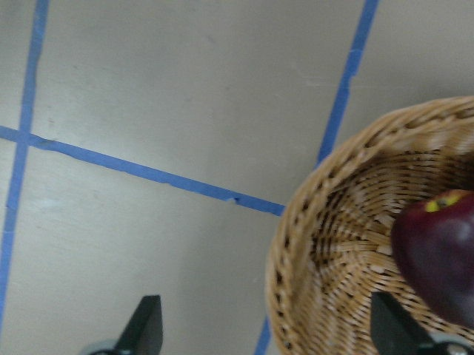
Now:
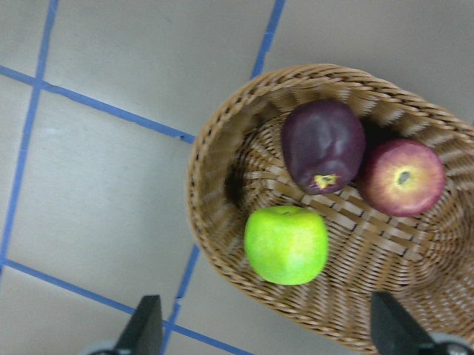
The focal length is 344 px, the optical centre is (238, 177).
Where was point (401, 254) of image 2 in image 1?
out of view
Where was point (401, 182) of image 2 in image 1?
out of view
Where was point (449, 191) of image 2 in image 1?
out of view
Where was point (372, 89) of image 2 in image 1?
out of view
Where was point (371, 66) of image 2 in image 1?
out of view
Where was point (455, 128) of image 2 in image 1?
out of view
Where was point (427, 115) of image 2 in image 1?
out of view
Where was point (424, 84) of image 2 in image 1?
out of view
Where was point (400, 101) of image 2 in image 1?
out of view
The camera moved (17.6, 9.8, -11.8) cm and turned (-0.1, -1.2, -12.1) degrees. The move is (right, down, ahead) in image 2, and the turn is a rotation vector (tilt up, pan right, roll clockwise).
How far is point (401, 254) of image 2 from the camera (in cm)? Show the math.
Match in image 1: out of view, so can't triangulate
Depth by eye ~ 38.1 cm
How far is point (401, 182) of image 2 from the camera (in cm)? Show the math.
Match in image 1: out of view, so can't triangulate
Depth by eye ~ 30.1 cm
